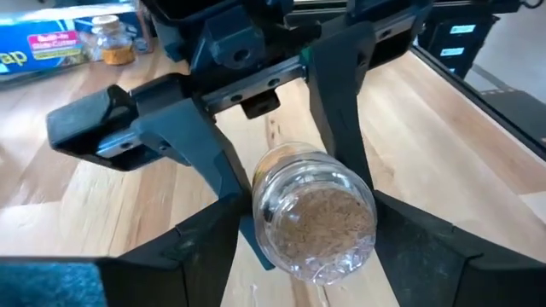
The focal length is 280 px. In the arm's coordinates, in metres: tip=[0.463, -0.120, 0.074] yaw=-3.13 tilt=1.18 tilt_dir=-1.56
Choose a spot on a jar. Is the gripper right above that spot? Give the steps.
Jar: at (313, 205)
Where the gripper would land: (300, 203)
Error right in the image ≈ 0.002 m
Error up in the image ≈ -0.016 m
Image right, in the arm's axes = (cos(yaw), sin(yaw)) = (cos(-3.13), sin(-3.13)) = (-1.000, -0.012)
Image up, in the arm's axes = (-sin(yaw), cos(yaw)) = (0.012, -1.000)
Move = error right × image right + error up × image up = 0.002 × (-1.000, -0.012) + (-0.016) × (0.012, -1.000) = (-0.002, 0.016) m
Target = tip + move = (0.463, -0.120) + (-0.002, 0.016) = (0.461, -0.104) m
Length of the move = √((-0.002)² + 0.016²) = 0.016 m
Lined up (within 0.02 m)? 0.016 < 0.02, so yes
